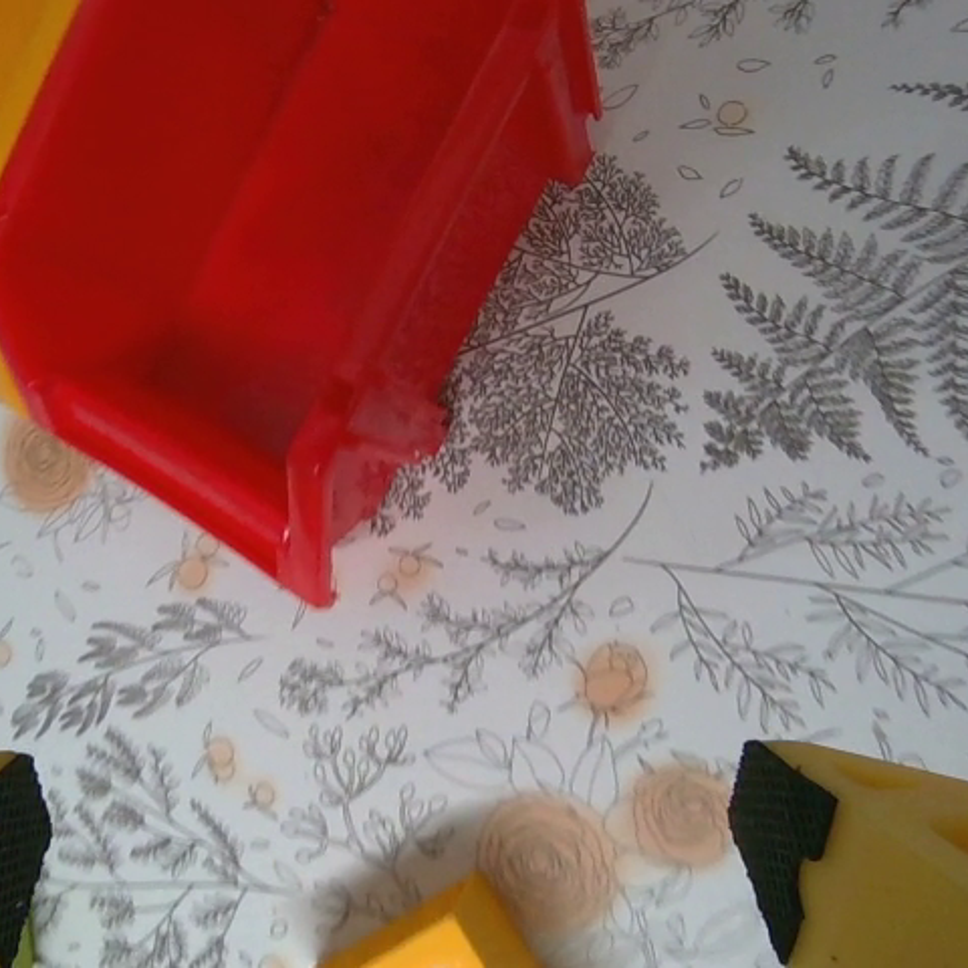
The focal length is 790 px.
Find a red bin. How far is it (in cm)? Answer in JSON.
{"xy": [259, 210], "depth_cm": 26.6}
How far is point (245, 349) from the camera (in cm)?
26.4
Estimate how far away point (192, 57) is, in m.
0.227
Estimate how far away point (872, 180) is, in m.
0.206
